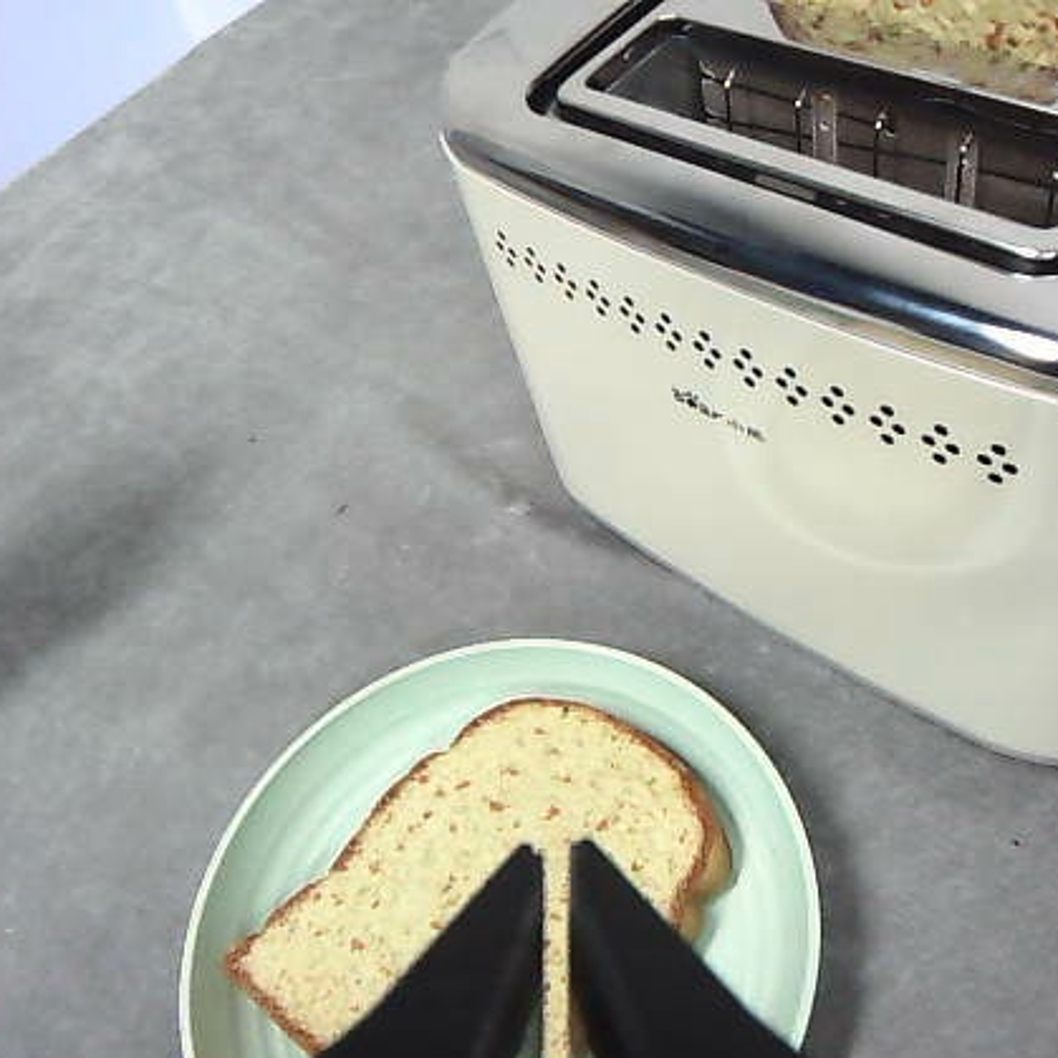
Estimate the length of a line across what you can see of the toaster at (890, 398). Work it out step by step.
Real span ≈ 18.2 cm
Edges: (890, 64), (890, 695)
Apparent span = 695 - 64 = 631 px
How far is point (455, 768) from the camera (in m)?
0.38
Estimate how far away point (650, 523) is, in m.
0.41
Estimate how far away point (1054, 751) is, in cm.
33.5
